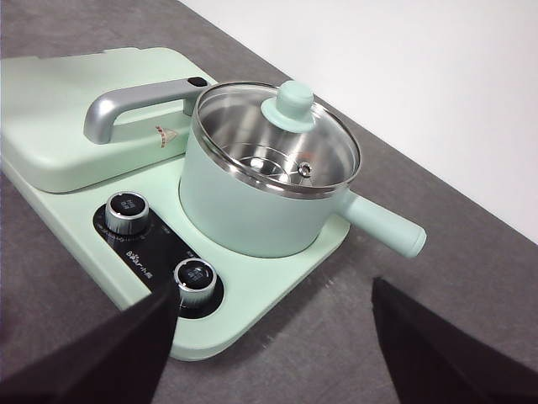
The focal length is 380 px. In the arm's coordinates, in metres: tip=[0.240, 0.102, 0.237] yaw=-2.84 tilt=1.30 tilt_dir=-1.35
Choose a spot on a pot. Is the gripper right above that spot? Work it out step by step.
Pot: at (245, 194)
Where the gripper would land: below the image
Offset right in the image ≈ 0.001 m
Offset up in the image ≈ 0.161 m
Image right, in the arm's axes = (cos(yaw), sin(yaw)) = (cos(-2.84), sin(-2.84)) = (-0.955, -0.297)
Image up, in the arm's axes = (-sin(yaw), cos(yaw)) = (0.297, -0.955)
Move = offset right × image right + offset up × image up = 0.001 × (-0.955, -0.297) + 0.161 × (0.297, -0.955) = (0.047, -0.154) m
New position = tip + move = (0.240, 0.102) + (0.047, -0.154) = (0.287, -0.052) m
Length of the move = √(0.047² + (-0.154)²) = 0.161 m
Lined up (within 0.02 m)? 0.161 ≥ 0.02, so no
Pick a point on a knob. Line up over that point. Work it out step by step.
Knob: at (128, 208)
Where the gripper would land: below the image
Offset right in the image ≈ -0.088 m
Offset up in the image ≈ 0.166 m
Image right, in the arm's axes = (cos(yaw), sin(yaw)) = (cos(-2.84), sin(-2.84)) = (-0.955, -0.297)
Image up, in the arm's axes = (-sin(yaw), cos(yaw)) = (0.297, -0.955)
Move = offset right × image right + offset up × image up = -0.088 × (-0.955, -0.297) + 0.166 × (0.297, -0.955) = (0.133, -0.132) m
New position = tip + move = (0.240, 0.102) + (0.133, -0.132) = (0.373, -0.030) m
Length of the move = √(0.133² + (-0.132)²) = 0.187 m
Lined up already (within 0.02 m)? 0.187 ≥ 0.02, so no
